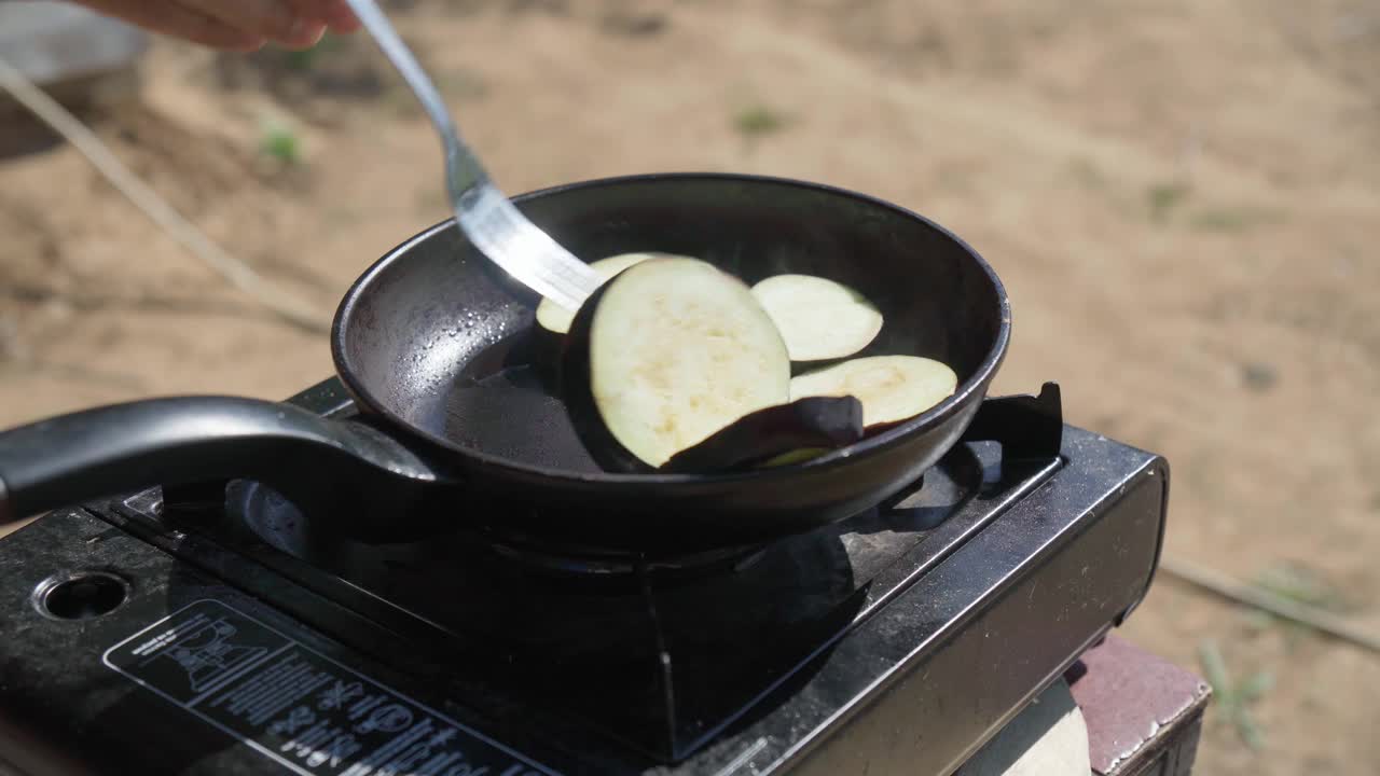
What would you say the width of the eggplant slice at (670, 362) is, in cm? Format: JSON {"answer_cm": 8.1}
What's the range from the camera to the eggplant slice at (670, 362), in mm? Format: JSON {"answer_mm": 737}
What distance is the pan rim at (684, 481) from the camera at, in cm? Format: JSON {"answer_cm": 63.1}
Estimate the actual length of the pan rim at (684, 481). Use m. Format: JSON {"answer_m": 0.223}
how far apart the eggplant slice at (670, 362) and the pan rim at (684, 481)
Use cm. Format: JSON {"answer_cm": 11.4}
